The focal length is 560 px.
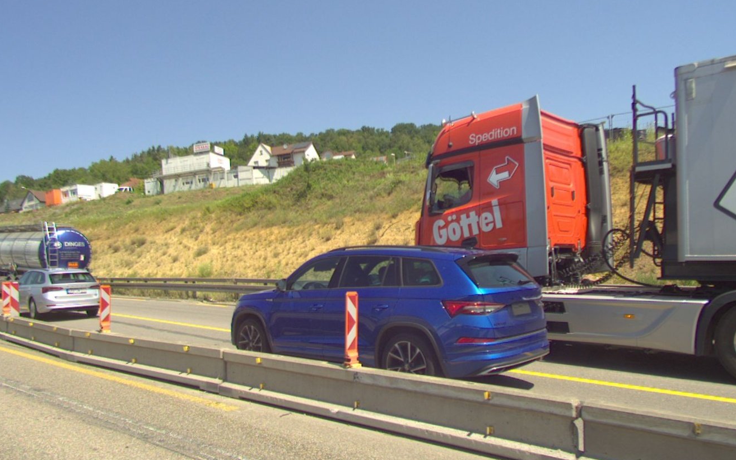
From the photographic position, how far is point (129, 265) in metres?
39.0

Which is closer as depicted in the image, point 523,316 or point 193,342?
point 523,316

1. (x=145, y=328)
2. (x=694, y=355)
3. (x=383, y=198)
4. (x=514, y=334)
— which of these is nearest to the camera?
(x=514, y=334)

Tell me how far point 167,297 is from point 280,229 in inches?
347

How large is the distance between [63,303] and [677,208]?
560 inches

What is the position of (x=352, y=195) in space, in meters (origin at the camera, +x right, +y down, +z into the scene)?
(-0.88, -1.86, 31.00)

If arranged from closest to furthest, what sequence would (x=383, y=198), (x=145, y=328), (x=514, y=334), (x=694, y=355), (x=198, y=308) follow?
(x=514, y=334) < (x=694, y=355) < (x=145, y=328) < (x=198, y=308) < (x=383, y=198)

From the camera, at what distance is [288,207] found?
112 ft

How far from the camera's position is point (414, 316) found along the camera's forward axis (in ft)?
19.2

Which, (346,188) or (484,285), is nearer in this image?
(484,285)

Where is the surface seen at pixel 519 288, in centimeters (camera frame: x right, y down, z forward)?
(139, 53, 518)

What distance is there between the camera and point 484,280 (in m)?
5.45

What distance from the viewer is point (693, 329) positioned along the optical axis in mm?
6745

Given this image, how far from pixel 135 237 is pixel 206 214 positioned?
8.39 m

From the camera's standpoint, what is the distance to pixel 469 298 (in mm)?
5532

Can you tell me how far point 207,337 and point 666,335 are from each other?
27.3 feet

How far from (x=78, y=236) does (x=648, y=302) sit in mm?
24381

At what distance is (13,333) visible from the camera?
11131 mm

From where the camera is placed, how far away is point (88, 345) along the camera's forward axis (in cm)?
840

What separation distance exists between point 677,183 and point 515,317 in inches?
131

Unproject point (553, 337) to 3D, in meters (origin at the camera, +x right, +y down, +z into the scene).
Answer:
(1.76, 0.99, 5.33)

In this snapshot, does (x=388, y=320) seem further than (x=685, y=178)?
No

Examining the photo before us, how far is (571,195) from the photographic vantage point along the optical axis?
781 centimetres
